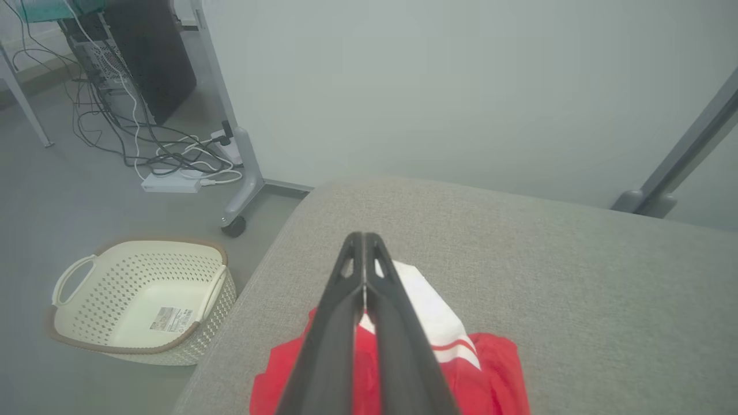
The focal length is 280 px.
For this image, is the camera closer to the spot at pixel column 447, row 175 or not, when compared with the spot at pixel column 434, row 263? Write 1 for yes and 0 for no. 0
For this image, is the camera closer to the spot at pixel column 627, row 244 or not, when compared with the spot at pixel column 523, row 112? Write 1 for yes and 0 for no. 1
For this image, is the camera closer to the spot at pixel column 610, row 50 or not, when compared with the spot at pixel column 544, row 342? Write 1 for yes and 0 for no. 0
Quick sanity check: the spot at pixel column 651, row 117 more than 100 centimetres out from the camera? Write 1 for yes and 0 for no. 0
What's the 3D distance the spot at pixel column 523, row 112 to the spot at pixel column 627, row 244 (centimetres)? Reply in plain English. The straight-line distance between the spot at pixel column 523, row 112 and the spot at pixel column 627, row 244 is 32.6 centimetres.
